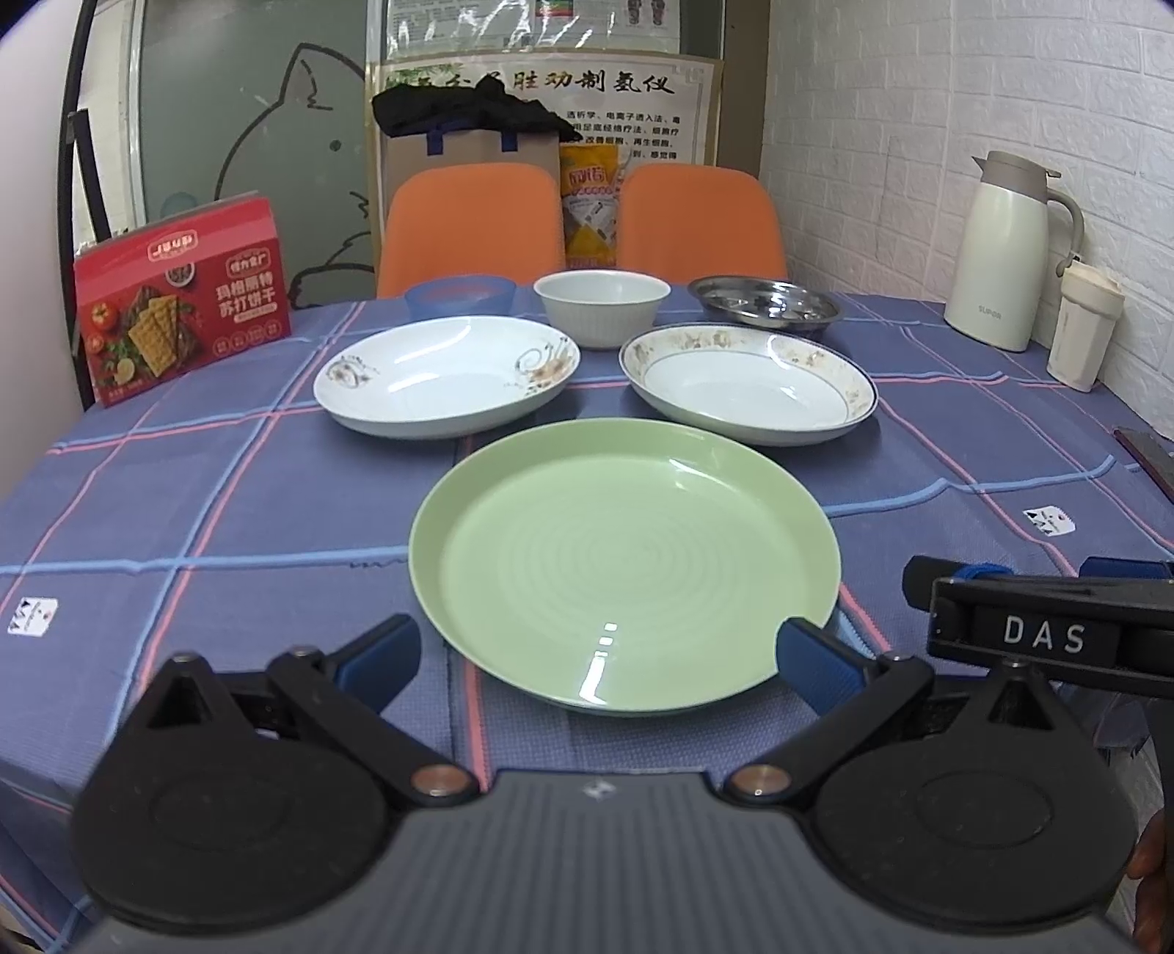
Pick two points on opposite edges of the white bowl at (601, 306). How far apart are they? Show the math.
True span ≈ 8.8 cm
Opposite edges: (544, 308), (657, 308)
Span in pixels = 657 - 544 = 113 px
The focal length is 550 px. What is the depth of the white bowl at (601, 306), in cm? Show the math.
Distance from the camera = focal length · true span / span in pixels = 550 · 8.8 / 113 = 42.8 cm
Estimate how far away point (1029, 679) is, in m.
0.071
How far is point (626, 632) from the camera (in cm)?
20.0
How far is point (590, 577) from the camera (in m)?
0.224
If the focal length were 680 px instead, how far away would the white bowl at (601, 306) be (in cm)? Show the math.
Distance from the camera = focal length · true span / span in pixels = 680 · 8.8 / 113 = 53.0 cm
